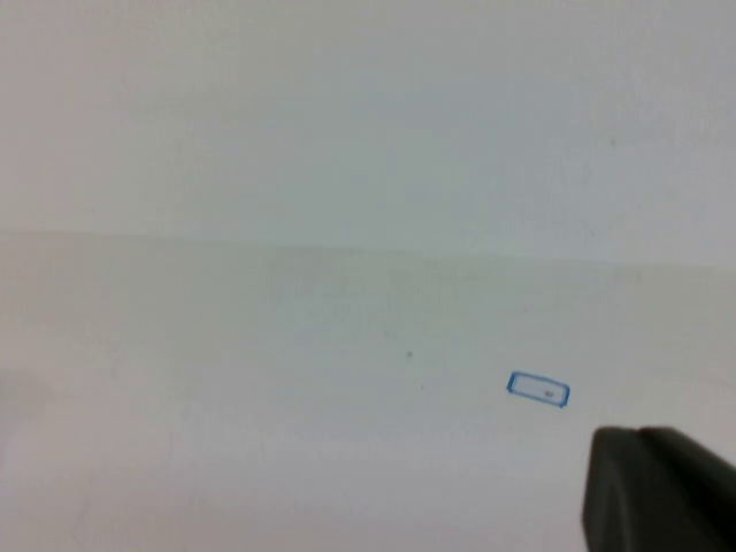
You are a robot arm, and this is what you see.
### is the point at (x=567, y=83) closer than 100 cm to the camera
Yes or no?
yes

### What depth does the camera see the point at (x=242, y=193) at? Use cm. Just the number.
54.9

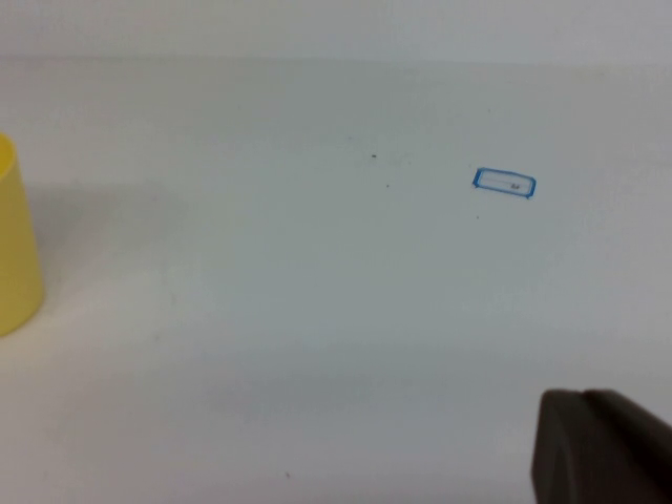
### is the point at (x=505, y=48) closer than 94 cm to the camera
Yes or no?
yes

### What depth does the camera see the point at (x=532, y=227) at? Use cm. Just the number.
36.7

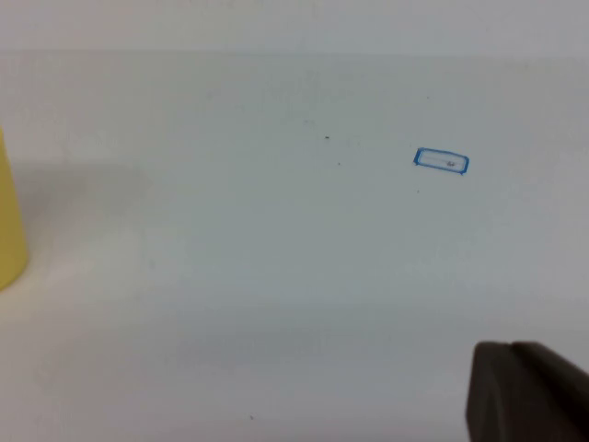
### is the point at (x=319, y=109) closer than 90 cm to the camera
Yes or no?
yes

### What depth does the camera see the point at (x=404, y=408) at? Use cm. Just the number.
25.9

